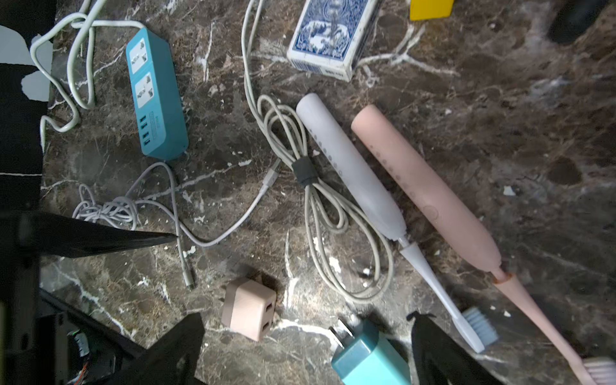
[request] Given the gripper's current pointing direction, how far ahead of the fingertips is the grey-white toothbrush located at (x=353, y=173)?
(A) 68 millimeters (B) 45 millimeters (C) 102 millimeters (D) 30 millimeters
[reply] C
[request] What is the projected distance from the fingertips to the teal plastic power strip along the approach direction?
(A) 227 millimeters (B) 450 millimeters (C) 1766 millimeters (D) 892 millimeters
[reply] A
[request] Sideways distance, fingertips to the pink toothbrush located at (x=430, y=200)?
(A) 87 millimeters right (B) 87 millimeters left
[reply] A
[request] If I wanted my jaws lined up with the grey-white toothbrush located at (x=353, y=173), how far would I slide sideways?
(A) 38 millimeters right (B) 38 millimeters left
[reply] A
[request] what sideways move puts the gripper in line with the teal plastic power strip?
(A) 186 millimeters right (B) 186 millimeters left
[reply] B
[request] Should the arm shift up or down, in the image from its camera, to be aimed at the blue patterned card box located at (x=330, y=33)?
(A) up (B) down
[reply] A
[request] In the direction the gripper is pointing, how far off is the blue patterned card box?
(A) 167 millimeters (B) 672 millimeters (C) 1350 millimeters (D) 335 millimeters
[reply] A
